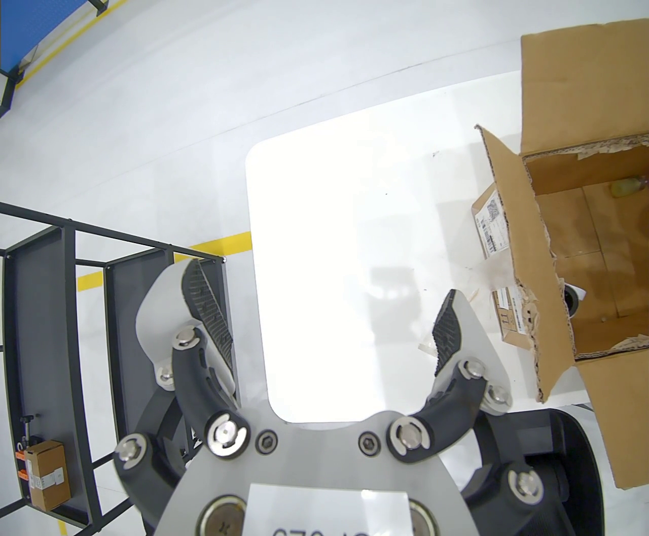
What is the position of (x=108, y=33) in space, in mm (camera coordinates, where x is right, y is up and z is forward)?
(-1727, 1995, 1779)

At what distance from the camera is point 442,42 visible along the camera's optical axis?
3.564 ft

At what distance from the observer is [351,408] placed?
0.432m

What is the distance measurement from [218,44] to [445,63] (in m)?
1.345

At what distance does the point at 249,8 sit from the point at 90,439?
2.845 meters

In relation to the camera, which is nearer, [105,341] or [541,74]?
[541,74]

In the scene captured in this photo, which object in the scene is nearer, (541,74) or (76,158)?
(541,74)

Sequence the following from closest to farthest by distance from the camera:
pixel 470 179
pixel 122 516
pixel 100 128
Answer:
pixel 470 179, pixel 122 516, pixel 100 128

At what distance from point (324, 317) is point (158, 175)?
59.85 inches

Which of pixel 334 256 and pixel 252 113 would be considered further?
pixel 252 113

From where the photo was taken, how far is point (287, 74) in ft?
4.204

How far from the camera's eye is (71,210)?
1.634 m

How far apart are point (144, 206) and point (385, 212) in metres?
1.550

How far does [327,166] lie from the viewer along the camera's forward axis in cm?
49.4

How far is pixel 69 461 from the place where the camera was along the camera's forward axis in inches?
22.27

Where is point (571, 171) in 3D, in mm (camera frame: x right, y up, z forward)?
(354, 140, 307)

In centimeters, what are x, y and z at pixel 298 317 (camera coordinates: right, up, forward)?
(-3.2, -8.7, 47.6)

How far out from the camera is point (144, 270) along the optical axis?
96.9 cm

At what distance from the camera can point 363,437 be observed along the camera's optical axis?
64mm

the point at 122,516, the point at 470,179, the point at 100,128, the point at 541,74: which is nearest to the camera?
the point at 541,74

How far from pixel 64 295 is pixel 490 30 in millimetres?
1944

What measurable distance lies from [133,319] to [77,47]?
2793 mm

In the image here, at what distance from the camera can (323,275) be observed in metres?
0.473
